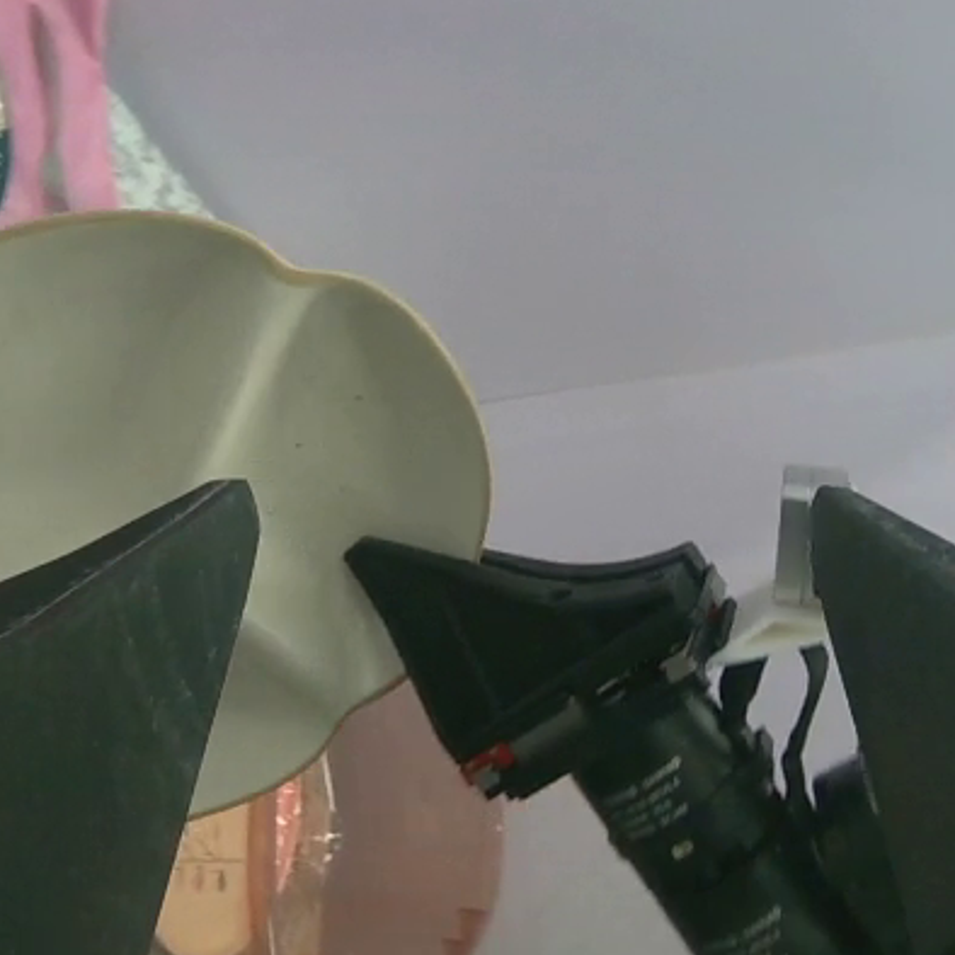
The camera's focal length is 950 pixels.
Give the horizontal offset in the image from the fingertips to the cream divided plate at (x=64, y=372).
13cm left.
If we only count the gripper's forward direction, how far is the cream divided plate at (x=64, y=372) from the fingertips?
9cm.
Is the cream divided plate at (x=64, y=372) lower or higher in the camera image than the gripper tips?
Higher.
